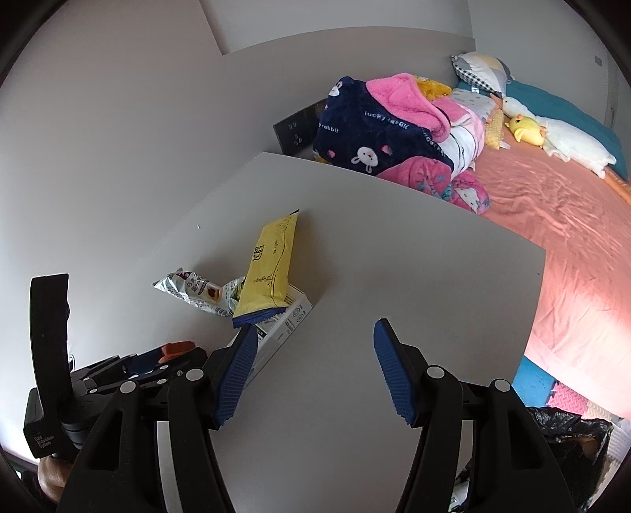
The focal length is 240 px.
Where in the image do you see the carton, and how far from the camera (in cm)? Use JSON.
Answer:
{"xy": [284, 324], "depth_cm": 18.6}

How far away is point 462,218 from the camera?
0.229 m

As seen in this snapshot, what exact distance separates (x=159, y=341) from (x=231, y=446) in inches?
5.86

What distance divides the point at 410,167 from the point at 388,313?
25.9 cm

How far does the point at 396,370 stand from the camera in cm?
8.2

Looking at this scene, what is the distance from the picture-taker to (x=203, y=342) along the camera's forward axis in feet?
0.713

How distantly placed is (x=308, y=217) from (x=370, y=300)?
0.131 m

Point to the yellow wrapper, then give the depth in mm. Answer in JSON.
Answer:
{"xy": [268, 268], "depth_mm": 194}

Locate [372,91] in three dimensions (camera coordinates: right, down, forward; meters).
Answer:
(0.106, -0.324, 0.359)

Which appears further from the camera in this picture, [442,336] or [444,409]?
[442,336]

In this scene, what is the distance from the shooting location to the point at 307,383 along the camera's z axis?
0.175 meters

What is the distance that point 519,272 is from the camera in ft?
0.576

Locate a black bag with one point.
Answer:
[572, 430]

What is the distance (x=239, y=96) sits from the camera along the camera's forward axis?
0.339 meters

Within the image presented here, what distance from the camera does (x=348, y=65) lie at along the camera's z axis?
467 millimetres

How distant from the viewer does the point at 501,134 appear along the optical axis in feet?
2.447

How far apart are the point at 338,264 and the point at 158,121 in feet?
1.128

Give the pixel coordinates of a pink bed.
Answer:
[572, 237]

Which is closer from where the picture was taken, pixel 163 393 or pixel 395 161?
pixel 163 393

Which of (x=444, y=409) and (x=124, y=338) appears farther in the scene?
(x=124, y=338)

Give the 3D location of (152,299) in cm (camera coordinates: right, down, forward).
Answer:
(-22.2, 4.6, 27.2)
